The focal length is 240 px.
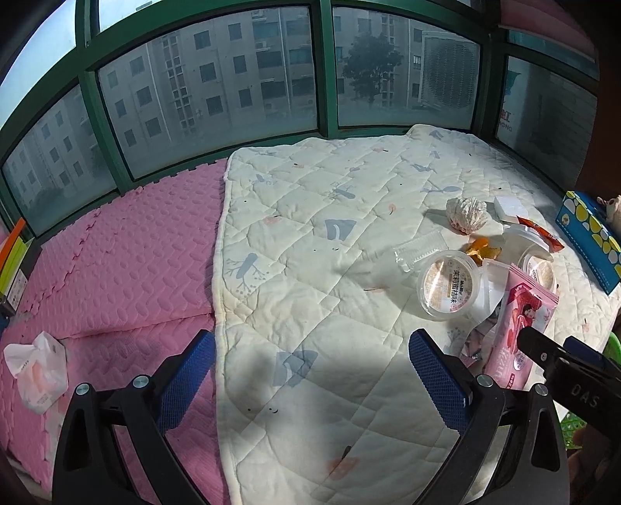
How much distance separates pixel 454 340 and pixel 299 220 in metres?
0.255

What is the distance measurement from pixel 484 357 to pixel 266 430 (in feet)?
0.703

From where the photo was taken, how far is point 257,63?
413 mm

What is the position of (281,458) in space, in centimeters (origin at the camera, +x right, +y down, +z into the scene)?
(-2.2, 15.6, 14.4)

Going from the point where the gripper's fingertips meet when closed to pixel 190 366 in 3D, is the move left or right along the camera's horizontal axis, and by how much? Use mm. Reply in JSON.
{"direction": "left", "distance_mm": 49}

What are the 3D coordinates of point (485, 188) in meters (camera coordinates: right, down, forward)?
(0.371, -0.159, 0.386)

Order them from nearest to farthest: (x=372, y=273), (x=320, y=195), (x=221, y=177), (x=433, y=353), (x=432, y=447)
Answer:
(x=433, y=353), (x=432, y=447), (x=372, y=273), (x=320, y=195), (x=221, y=177)

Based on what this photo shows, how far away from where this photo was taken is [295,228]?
32.8 centimetres

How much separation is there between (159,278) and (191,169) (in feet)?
1.237

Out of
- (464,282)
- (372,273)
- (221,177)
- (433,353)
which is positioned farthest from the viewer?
(221,177)

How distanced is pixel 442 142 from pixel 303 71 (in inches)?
16.89

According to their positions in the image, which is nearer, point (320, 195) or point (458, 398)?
point (458, 398)

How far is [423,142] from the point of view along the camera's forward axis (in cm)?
54.5

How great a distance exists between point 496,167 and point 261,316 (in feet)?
2.230

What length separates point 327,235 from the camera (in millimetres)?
314

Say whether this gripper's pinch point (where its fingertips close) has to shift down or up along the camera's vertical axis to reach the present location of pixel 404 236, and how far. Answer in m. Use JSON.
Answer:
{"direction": "up", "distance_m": 0.073}

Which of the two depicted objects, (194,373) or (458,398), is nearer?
(458,398)

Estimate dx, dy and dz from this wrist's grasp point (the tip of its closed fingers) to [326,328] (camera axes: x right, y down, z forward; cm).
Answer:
(1.6, 2.7, 9.6)

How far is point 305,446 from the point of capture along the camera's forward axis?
0.498ft

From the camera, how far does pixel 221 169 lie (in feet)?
1.611

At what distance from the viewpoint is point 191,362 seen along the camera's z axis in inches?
3.30

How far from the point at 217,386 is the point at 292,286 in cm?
13.1

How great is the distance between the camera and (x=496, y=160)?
1.610 ft

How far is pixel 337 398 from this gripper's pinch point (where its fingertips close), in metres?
0.096

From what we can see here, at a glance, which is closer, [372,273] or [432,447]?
[432,447]

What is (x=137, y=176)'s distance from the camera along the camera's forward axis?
52.9cm

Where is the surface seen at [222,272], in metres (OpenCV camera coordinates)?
(-0.096, 0.009, 0.250)
